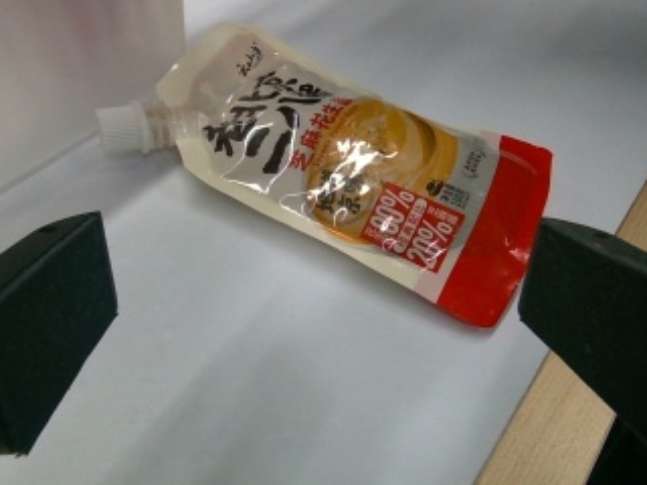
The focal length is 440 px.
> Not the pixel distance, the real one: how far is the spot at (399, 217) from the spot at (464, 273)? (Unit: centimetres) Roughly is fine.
It comes to 3 centimetres.
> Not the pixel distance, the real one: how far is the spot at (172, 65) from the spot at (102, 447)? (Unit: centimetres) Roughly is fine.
It comes to 15 centimetres.
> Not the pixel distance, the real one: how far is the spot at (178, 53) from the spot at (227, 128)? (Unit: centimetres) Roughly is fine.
It comes to 5 centimetres.
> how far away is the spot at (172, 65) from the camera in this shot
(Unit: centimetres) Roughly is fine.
I'd estimate 19 centimetres.
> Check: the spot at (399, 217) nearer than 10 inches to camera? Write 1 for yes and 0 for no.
1
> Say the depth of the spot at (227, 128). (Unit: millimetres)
Around 174 millimetres.
